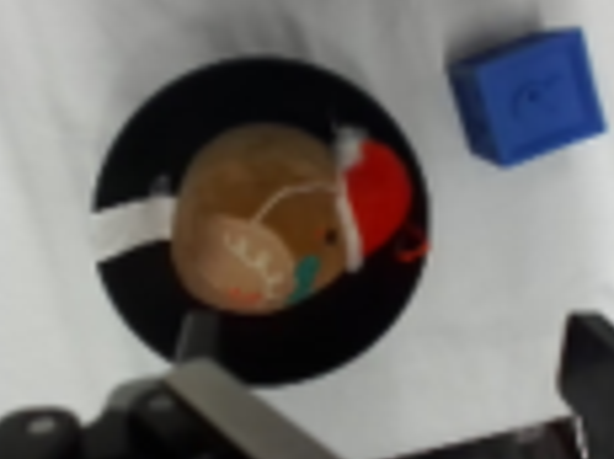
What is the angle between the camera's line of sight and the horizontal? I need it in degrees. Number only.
75
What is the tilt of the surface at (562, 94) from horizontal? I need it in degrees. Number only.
2
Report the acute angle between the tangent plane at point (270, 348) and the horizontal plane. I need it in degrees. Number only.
61
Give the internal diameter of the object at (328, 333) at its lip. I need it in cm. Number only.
16.3
